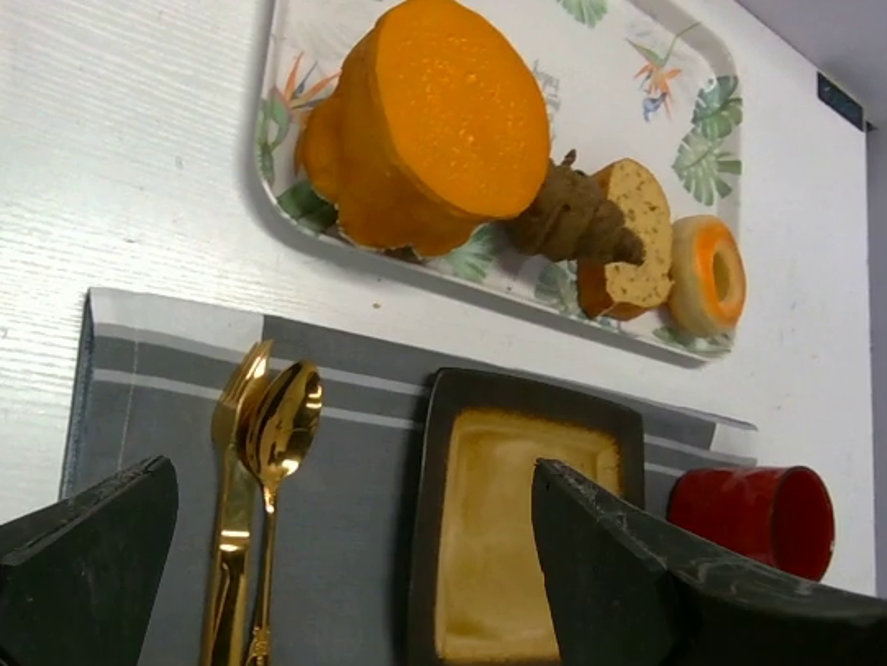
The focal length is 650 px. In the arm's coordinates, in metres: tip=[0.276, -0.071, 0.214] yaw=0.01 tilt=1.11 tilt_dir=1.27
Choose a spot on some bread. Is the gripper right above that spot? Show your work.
Bread: at (709, 291)
Where the gripper would land: (150, 480)
Error right in the picture ~ 0.399 m
Error up in the picture ~ 0.150 m
Picture right, in the arm's axes = (cos(yaw), sin(yaw)) = (cos(0.01), sin(0.01)) = (1.000, 0.010)
Picture up, in the arm's axes = (-sin(yaw), cos(yaw)) = (-0.010, 1.000)
Move = error right * picture right + error up * picture up = 0.399 * (1.000, 0.010) + 0.150 * (-0.010, 1.000) = (0.398, 0.154) m
Goal = tip + move = (0.276, -0.071) + (0.398, 0.154) = (0.674, 0.083) m
Distance to move = sqrt(0.398**2 + 0.154**2) = 0.427 m
Lined up (within 0.02 m)? 0.427 >= 0.02, so no
